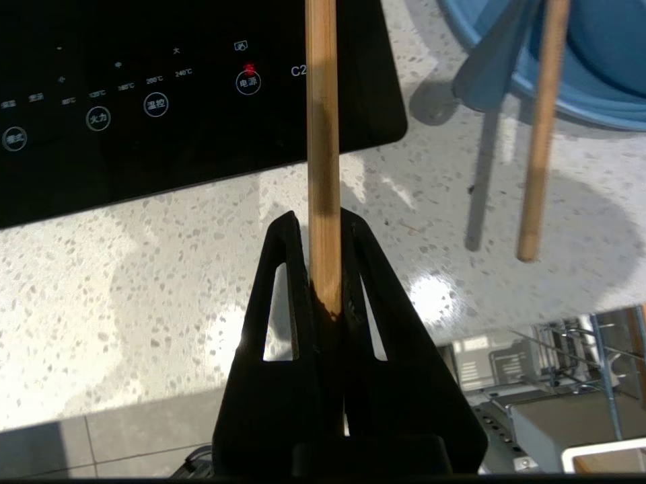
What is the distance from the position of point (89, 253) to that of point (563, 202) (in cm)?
23.1

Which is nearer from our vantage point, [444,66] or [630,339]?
[444,66]

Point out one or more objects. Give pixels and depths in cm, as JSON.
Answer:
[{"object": "counter", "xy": [51, 288], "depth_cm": 21.1}, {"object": "black cooktop", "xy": [86, 101], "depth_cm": 21.3}]

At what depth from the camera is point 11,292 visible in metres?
0.21

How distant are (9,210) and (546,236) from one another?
266 millimetres

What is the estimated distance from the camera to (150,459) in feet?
3.20

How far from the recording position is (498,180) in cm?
21.3

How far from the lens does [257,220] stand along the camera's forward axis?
0.21 m

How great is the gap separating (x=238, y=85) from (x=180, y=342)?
0.13 meters

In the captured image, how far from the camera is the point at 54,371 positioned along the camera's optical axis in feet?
0.69

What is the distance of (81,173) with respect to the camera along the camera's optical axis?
211mm

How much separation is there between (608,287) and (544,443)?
0.42m

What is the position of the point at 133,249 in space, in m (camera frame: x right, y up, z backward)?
(-0.097, -0.004, -0.212)

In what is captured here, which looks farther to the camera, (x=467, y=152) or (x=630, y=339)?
(x=630, y=339)

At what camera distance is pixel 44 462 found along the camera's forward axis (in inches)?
38.63

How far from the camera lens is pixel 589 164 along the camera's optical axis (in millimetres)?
210

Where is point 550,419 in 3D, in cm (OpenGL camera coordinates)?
(28.6, -22.5, -57.6)
